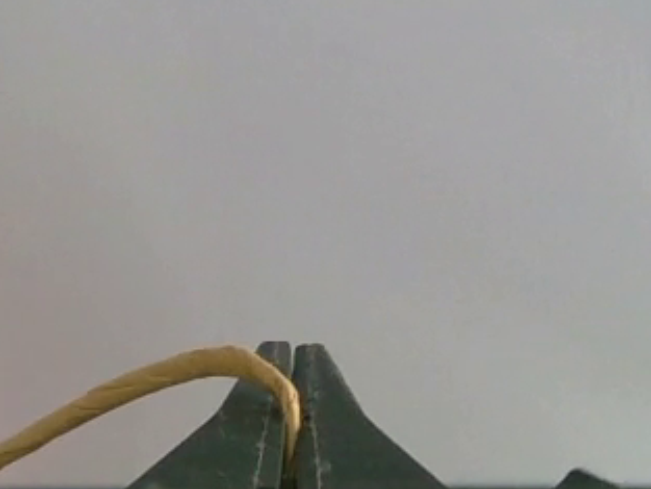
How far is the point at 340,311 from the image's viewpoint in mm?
678

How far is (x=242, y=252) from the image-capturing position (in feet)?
2.205

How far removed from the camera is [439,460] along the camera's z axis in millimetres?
686

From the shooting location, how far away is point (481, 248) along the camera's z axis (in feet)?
2.244

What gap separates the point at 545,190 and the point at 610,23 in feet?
0.450

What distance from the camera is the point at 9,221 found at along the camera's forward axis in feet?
2.161

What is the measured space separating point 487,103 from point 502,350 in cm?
18.9

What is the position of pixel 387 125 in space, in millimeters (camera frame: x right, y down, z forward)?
(47, -90, 677)

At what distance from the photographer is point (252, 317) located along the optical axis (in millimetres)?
674

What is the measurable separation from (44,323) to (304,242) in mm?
203

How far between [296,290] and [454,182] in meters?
0.145

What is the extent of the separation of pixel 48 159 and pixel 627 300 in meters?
0.452

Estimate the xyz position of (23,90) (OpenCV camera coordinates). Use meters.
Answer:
(-0.224, -0.114, 0.656)

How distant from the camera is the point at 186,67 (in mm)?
665

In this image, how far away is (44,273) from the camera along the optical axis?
66.2cm

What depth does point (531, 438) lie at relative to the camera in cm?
69.0

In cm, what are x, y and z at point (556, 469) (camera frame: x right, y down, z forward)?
(17.7, 17.2, 69.1)

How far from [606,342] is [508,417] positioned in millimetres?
95
